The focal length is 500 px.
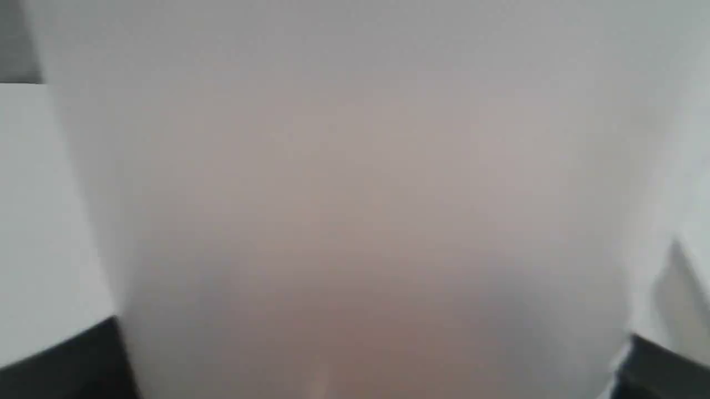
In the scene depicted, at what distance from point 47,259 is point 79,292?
0.03 m

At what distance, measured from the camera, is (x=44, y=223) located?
0.851 ft

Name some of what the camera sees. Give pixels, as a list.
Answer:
- whitish bottle [360, 194]

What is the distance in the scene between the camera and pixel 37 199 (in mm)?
279

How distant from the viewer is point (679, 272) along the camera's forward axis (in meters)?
0.23

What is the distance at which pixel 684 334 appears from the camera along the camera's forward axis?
199 mm

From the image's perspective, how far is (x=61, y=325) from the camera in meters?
0.20

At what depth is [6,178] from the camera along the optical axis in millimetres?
299

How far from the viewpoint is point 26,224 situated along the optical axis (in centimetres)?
25.7

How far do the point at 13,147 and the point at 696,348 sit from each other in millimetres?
400

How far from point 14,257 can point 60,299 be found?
0.146 feet

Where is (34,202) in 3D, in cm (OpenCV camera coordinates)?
(-17.8, 0.8, 27.6)

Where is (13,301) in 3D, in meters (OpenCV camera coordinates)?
(-0.143, 0.048, 0.208)

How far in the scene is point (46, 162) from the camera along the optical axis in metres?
0.32

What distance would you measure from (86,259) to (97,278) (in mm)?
17
